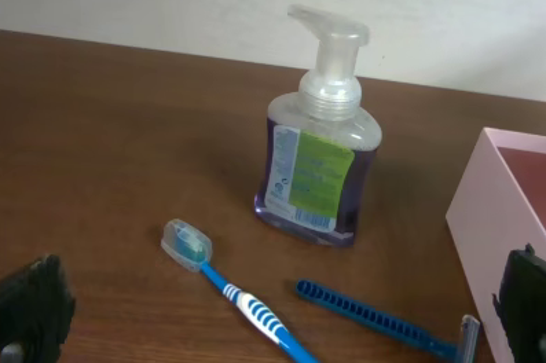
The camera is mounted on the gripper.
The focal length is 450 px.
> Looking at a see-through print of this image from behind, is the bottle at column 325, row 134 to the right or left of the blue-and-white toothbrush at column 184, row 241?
left
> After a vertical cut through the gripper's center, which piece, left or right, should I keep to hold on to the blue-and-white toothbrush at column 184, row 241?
left
